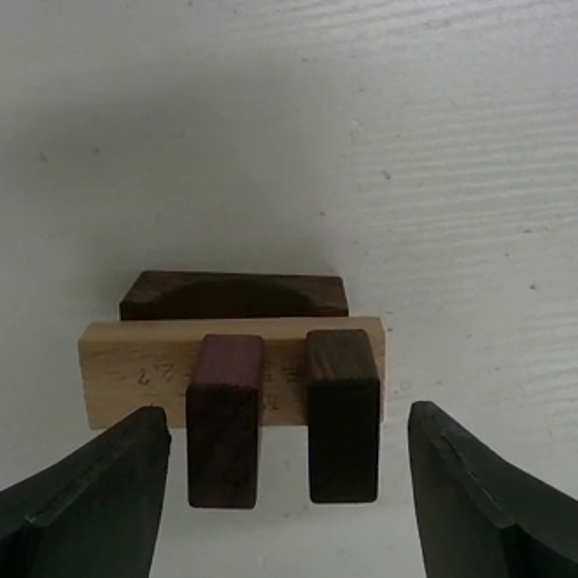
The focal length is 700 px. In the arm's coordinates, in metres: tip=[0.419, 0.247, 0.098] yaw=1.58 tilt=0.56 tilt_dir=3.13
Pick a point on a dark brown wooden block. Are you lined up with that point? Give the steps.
Dark brown wooden block: pixel (345, 386)
Spot straight below the gripper: (289, 381)
Error right in the image: about 0.012 m
Error up in the image: about 0.009 m
Image right, in the arm's axes = (cos(yaw), sin(yaw)) = (cos(1.58), sin(1.58)) = (-0.009, 1.000)
Image up, in the arm's axes = (-sin(yaw), cos(yaw)) = (-1.000, -0.009)
Move = error right * image right + error up * image up = 0.012 * (-0.009, 1.000) + 0.009 * (-1.000, -0.009) = (-0.009, 0.012) m
Goal = tip + move = (0.419, 0.247) + (-0.009, 0.012) = (0.410, 0.259) m
Length of the move = sqrt((-0.009)^2 + 0.012^2) = 0.015 m
Lined up (within 0.02 m)? 0.015 < 0.02, so yes
